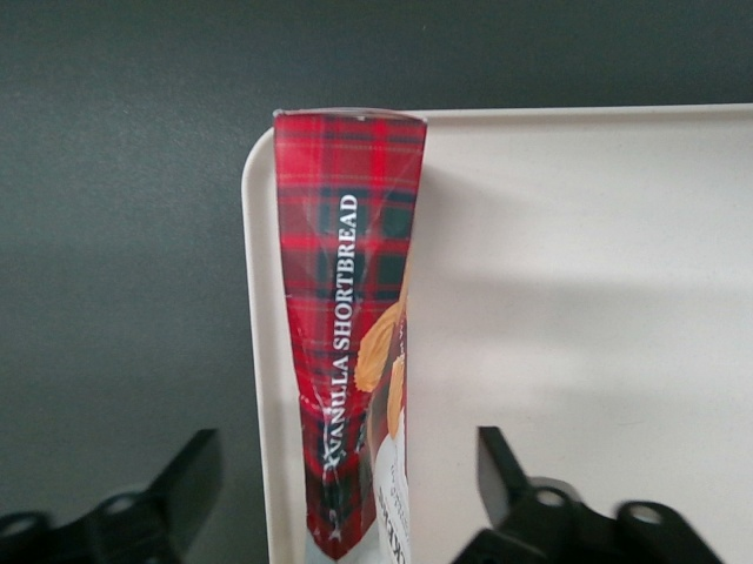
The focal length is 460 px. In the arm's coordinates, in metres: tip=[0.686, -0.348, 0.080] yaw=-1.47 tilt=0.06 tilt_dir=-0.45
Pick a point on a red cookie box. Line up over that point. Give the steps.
Red cookie box: pixel (350, 319)
Spot straight below the gripper: (346, 434)
Gap right in the image: about 0.003 m
Gap up in the image: about 0.050 m
Image right, in the arm's axes = (cos(yaw), sin(yaw)) = (cos(-1.47), sin(-1.47)) = (0.101, -0.995)
Image up, in the arm's axes = (-sin(yaw), cos(yaw)) = (0.995, 0.101)
Move = gap right * image right + gap up * image up = 0.003 * (0.101, -0.995) + 0.050 * (0.995, 0.101) = (0.050, 0.002) m
New position = tip + move = (0.686, -0.348) + (0.050, 0.002) = (0.736, -0.346) m
Distance to move = sqrt(0.050^2 + 0.002^2) = 0.050 m
Already lined up (within 0.02 m)? 0.050 >= 0.02, so no
